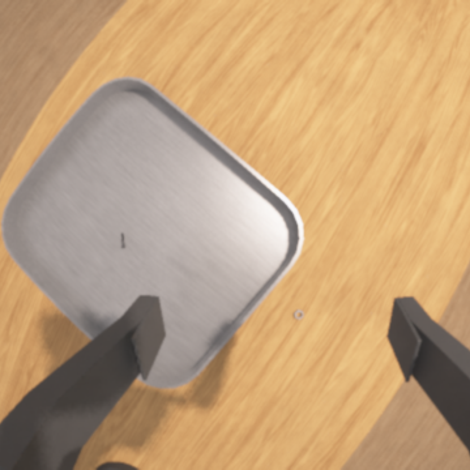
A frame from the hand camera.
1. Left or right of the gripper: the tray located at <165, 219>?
Left.
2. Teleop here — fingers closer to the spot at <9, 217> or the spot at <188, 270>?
The spot at <188, 270>.
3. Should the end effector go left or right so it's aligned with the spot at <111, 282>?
Left.
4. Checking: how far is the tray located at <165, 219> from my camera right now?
Approx. 37.1 centimetres.
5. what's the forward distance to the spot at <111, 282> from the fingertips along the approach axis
Approx. 18.4 centimetres.
